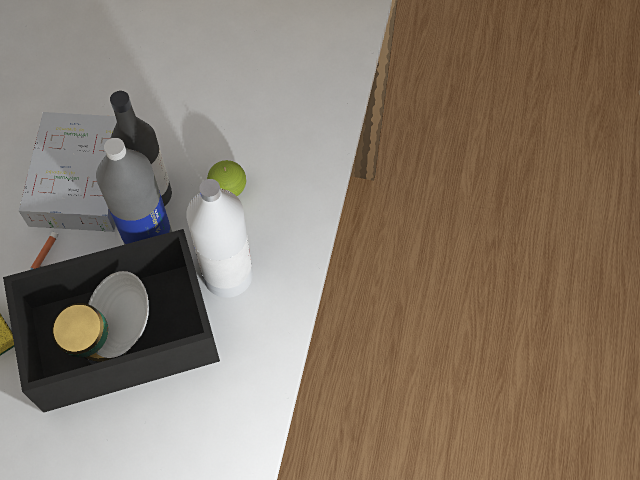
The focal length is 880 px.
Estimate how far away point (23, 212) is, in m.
1.548
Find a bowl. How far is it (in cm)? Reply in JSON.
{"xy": [121, 311], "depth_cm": 146.5}
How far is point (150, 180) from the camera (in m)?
1.379
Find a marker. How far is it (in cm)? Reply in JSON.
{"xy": [44, 250], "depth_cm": 156.4}
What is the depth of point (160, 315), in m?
1.521
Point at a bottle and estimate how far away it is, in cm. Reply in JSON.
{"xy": [131, 193], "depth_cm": 136.1}
